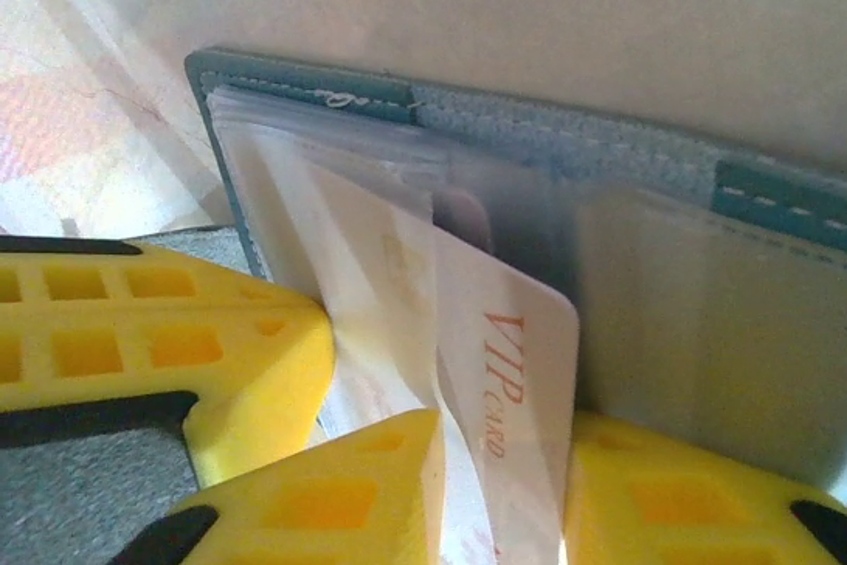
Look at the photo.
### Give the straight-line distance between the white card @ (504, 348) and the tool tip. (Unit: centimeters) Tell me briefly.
The white card @ (504, 348) lies roughly 2.4 cm from the fingertips.

